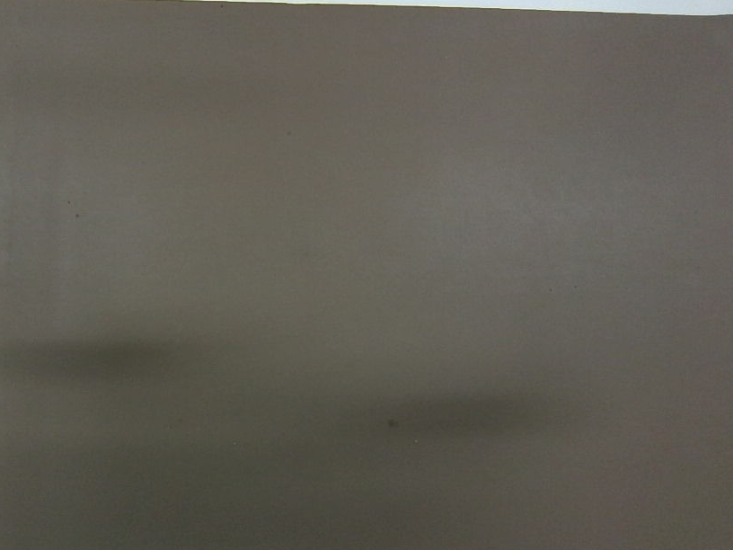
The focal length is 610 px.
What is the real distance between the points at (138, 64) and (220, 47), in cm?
12.0
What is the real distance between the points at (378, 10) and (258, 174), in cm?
29.5
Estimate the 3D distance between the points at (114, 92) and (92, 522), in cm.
59.8
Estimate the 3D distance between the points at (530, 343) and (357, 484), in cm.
30.7
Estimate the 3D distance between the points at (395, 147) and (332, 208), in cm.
12.8
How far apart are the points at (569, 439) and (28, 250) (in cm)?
79.1
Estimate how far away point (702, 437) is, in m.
0.842
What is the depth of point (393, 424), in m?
0.838
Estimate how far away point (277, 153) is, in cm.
87.1
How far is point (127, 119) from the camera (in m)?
0.875
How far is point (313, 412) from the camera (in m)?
0.838
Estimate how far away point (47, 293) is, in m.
0.849
